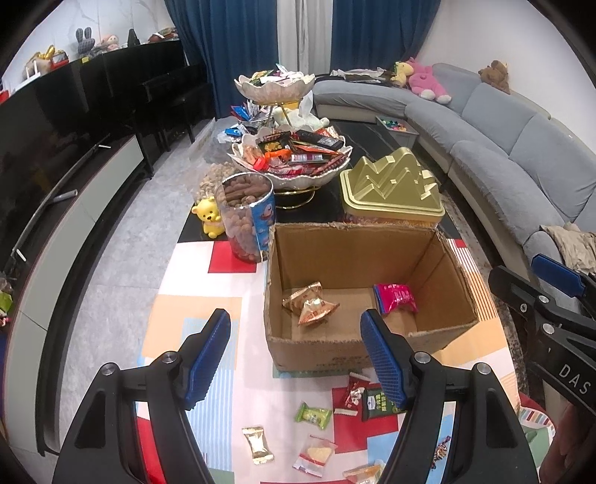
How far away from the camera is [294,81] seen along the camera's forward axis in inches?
15.34

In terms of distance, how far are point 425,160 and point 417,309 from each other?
1659 mm

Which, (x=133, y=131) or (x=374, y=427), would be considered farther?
(x=133, y=131)

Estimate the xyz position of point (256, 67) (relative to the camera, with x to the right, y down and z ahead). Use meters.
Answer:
(-0.401, -1.937, 1.780)

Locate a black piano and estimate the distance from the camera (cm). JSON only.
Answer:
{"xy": [164, 86], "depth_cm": 115.8}

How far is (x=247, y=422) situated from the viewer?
0.851 feet

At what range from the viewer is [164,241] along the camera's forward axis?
1042 mm

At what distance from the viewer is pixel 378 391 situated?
0.274 meters

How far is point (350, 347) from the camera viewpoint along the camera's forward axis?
199 millimetres

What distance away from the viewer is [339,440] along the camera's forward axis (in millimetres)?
240

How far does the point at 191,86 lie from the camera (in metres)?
1.588

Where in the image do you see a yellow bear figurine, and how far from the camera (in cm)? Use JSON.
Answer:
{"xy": [211, 218], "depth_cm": 44.3}

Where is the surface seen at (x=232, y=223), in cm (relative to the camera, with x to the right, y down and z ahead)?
(-10.1, -4.8, 35.9)

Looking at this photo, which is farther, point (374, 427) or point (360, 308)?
point (360, 308)

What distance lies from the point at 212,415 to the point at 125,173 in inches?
59.73

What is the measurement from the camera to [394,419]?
0.251 m

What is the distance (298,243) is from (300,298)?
9.0 centimetres

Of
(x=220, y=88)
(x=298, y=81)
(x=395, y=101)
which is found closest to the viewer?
(x=298, y=81)

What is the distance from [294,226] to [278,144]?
1.154 feet
